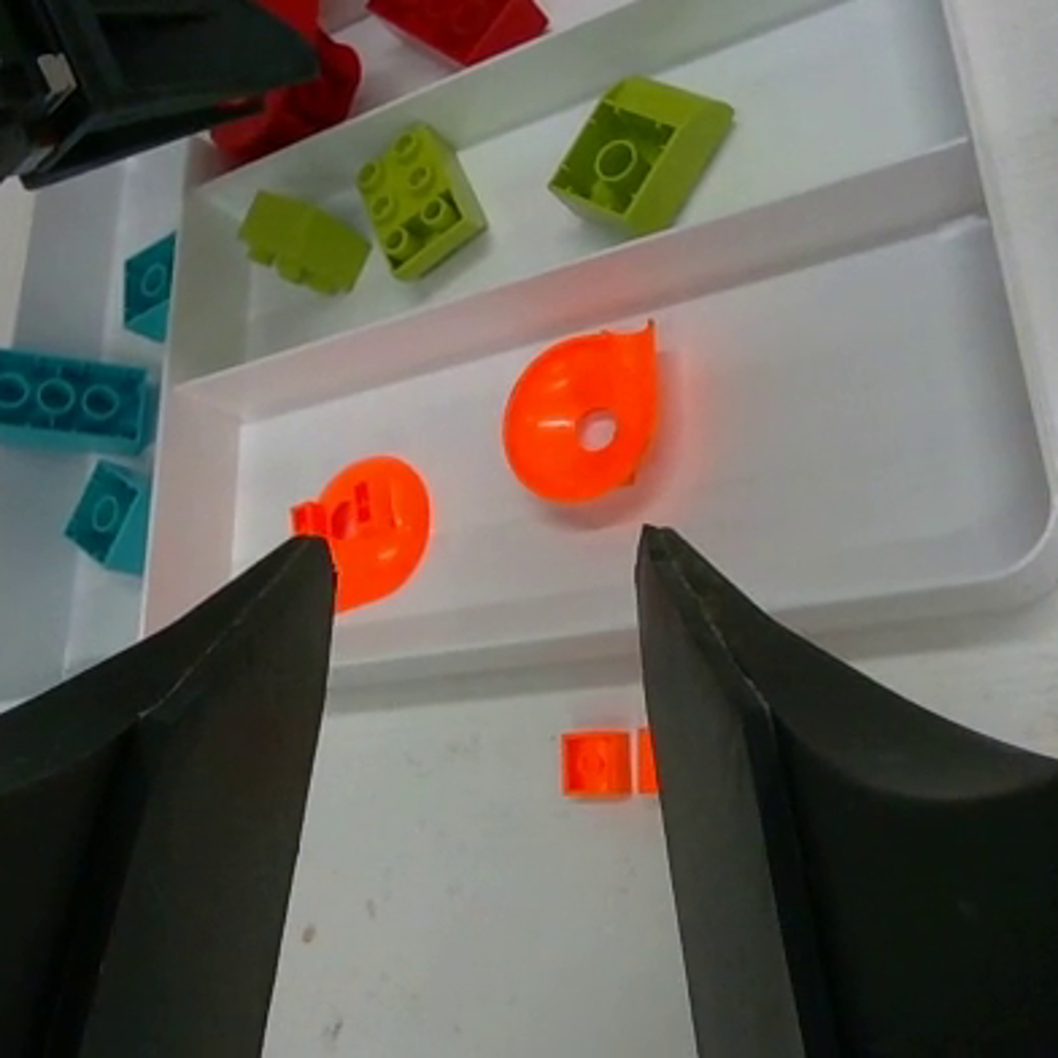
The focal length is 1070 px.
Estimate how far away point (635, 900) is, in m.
0.266
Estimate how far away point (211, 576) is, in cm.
36.0
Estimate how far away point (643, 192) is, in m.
0.299
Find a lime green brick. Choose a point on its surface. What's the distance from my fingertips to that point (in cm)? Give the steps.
Where the fingertips would meet: at (483, 555), depth ≈ 14.9 cm
Lime green brick: at (651, 138), depth ≈ 31.3 cm
Forward = object depth − fingertip depth = 31.3 − 14.9 = 16.4 cm
Right of the fingertips ≈ 4.4 cm
Down from the fingertips ≈ -10.1 cm
Total distance = √(forward² + right² + down²) = √(16.4² + 4.4² + (-10.1)²) = 19.8 cm
